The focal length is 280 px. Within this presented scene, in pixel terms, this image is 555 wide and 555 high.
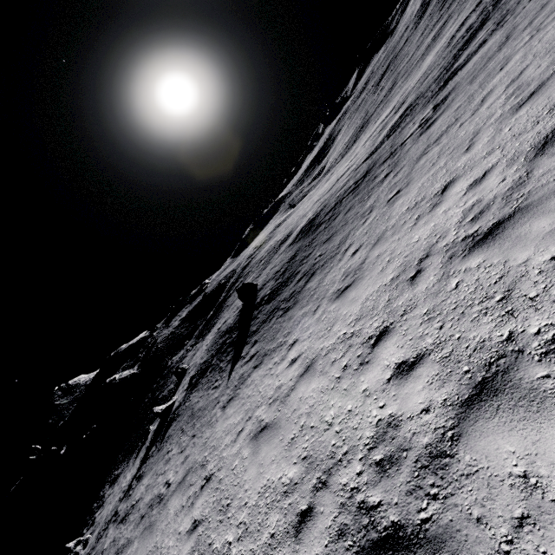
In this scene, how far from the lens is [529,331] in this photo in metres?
2.67

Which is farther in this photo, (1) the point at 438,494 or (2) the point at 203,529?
(2) the point at 203,529

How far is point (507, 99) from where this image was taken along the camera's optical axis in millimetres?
6648

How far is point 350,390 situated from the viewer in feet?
14.7

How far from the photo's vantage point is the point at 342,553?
110 inches

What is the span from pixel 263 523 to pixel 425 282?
4540mm

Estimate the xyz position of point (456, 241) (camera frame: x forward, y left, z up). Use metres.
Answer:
(4.74, -3.06, 0.61)

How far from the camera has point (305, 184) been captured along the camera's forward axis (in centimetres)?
4931

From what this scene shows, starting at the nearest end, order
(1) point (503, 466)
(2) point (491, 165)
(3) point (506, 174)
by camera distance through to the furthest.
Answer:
(1) point (503, 466)
(3) point (506, 174)
(2) point (491, 165)

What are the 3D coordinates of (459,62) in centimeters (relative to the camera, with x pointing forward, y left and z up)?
(1326, -868, 1025)

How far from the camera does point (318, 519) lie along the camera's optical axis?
3.31m

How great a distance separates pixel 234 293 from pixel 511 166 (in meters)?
23.5

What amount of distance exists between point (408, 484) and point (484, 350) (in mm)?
1564

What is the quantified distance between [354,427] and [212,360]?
14.8m

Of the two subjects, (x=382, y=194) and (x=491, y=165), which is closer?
(x=491, y=165)

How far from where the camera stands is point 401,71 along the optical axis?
2909cm

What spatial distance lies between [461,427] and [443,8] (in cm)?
4142

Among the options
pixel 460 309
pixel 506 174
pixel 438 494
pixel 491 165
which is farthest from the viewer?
pixel 491 165

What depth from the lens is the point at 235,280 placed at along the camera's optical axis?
3170cm

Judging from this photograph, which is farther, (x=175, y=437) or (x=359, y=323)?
(x=175, y=437)

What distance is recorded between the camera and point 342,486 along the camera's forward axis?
11.0ft

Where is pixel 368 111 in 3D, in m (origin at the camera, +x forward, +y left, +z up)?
(33.22, -10.95, 19.88)

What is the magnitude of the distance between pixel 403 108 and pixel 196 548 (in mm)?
23495
